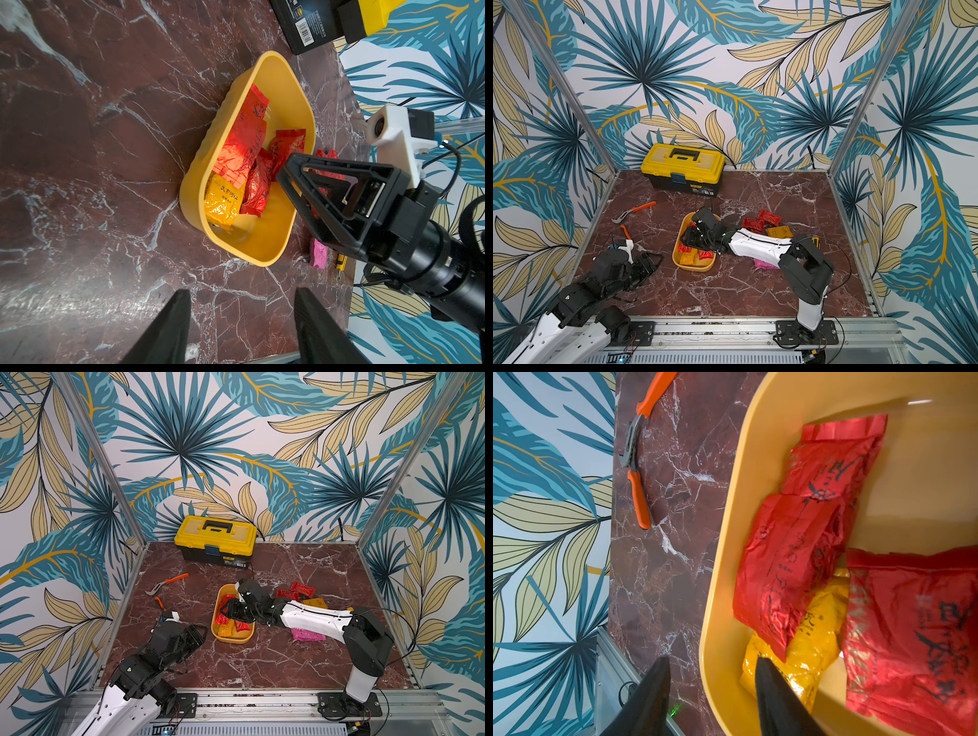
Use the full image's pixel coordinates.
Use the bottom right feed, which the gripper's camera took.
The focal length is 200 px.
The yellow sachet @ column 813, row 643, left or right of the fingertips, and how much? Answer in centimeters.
6.7 cm right
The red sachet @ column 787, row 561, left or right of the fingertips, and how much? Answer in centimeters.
4.5 cm right
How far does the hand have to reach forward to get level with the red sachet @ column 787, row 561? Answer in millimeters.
47 mm
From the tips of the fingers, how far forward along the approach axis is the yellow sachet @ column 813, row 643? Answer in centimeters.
3.4 cm
